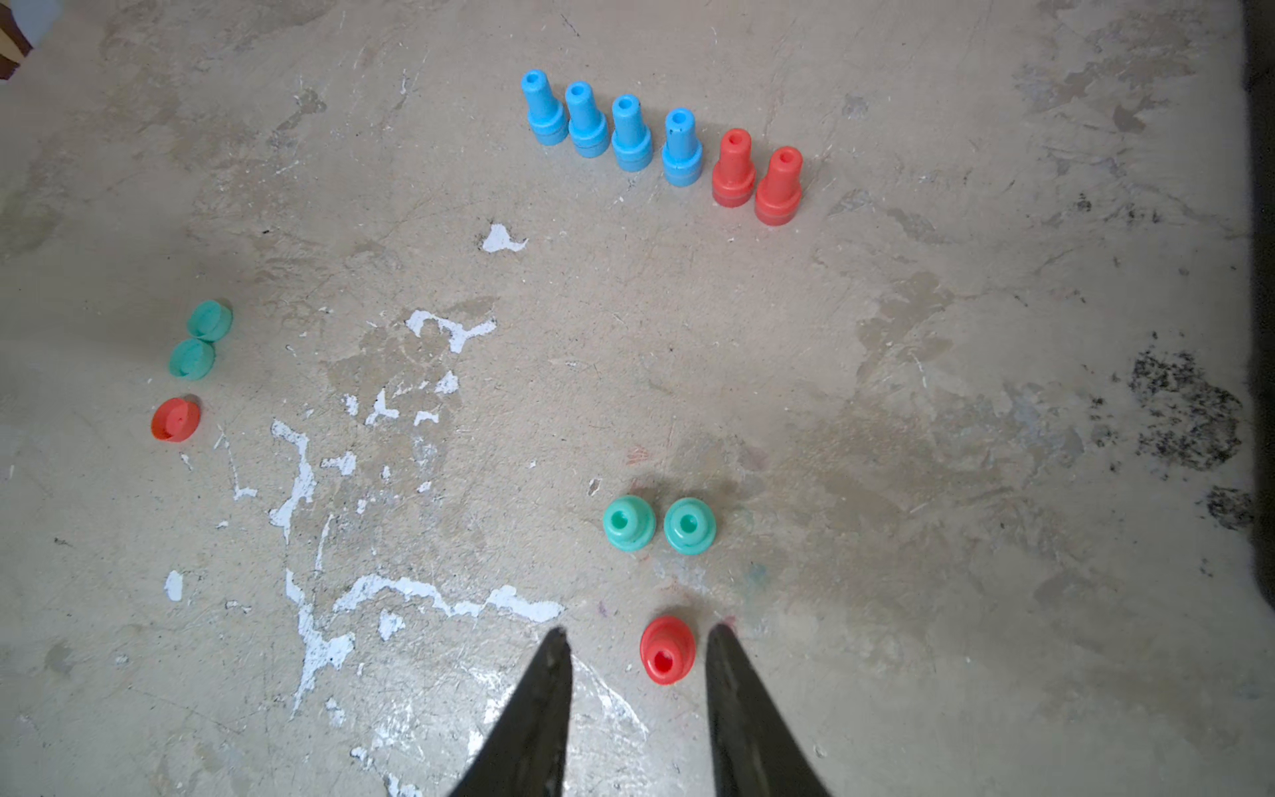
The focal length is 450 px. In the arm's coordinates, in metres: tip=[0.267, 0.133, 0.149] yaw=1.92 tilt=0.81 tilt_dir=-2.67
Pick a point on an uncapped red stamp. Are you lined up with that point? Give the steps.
Uncapped red stamp: at (666, 651)
Where the gripper would land if it went straight down: (673, 603)
Offset right in the image: about -0.001 m
Offset up in the image: about -0.015 m
Image right, in the arm's axes = (cos(yaw), sin(yaw)) = (cos(1.92), sin(1.92)) = (-0.342, 0.940)
Image up, in the arm's axes = (-sin(yaw), cos(yaw)) = (-0.940, -0.342)
Move = offset right * image right + offset up * image up = -0.001 * (-0.342, 0.940) + (-0.015) * (-0.940, -0.342) = (0.014, 0.004) m
Target = tip + move = (0.267, 0.133) + (0.014, 0.004) = (0.281, 0.137) m
Length of the move = sqrt(0.014^2 + 0.004^2) = 0.015 m
Lined up (within 0.02 m)? 0.015 < 0.02, so yes
